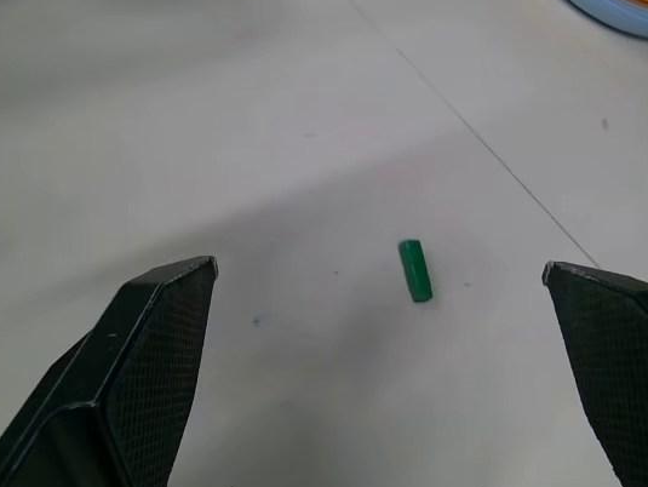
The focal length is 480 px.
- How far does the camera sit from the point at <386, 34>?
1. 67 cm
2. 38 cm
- 2
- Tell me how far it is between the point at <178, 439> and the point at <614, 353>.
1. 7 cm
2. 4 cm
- 1
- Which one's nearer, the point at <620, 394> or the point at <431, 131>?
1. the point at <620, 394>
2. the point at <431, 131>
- 1
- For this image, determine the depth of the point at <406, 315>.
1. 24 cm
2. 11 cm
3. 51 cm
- 1
